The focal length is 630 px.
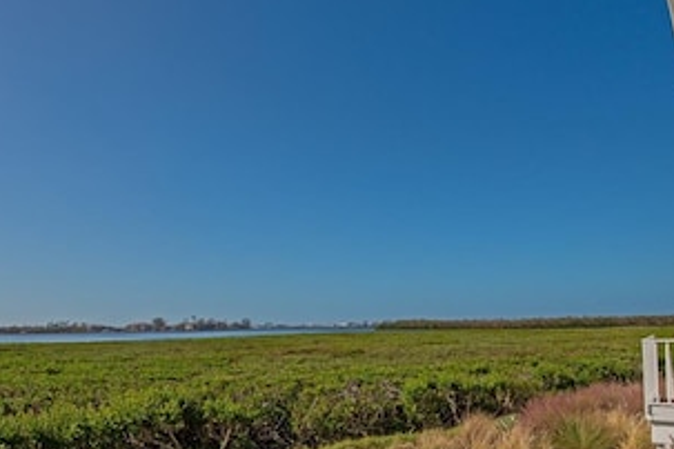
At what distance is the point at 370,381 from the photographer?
13.6 m

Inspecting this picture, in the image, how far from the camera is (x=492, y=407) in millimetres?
13652

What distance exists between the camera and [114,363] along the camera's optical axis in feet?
87.6

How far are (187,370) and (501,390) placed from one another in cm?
1268

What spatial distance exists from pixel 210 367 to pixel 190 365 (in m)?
2.14

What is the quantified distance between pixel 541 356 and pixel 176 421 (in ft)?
51.7

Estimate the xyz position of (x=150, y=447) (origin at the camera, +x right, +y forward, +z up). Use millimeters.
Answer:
(-2973, 9411, -3554)

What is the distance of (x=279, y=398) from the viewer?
449 inches

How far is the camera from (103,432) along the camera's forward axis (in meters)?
8.38

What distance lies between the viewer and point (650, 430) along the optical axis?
31.0ft

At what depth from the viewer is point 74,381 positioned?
57.1ft

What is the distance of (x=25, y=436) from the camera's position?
745 centimetres

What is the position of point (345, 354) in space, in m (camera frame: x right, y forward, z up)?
(0.36, 34.50, -7.34)

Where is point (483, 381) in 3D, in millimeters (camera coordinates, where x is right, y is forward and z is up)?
(3125, 13768, -3482)

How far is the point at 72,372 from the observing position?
2150 centimetres

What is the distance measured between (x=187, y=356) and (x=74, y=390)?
18306mm
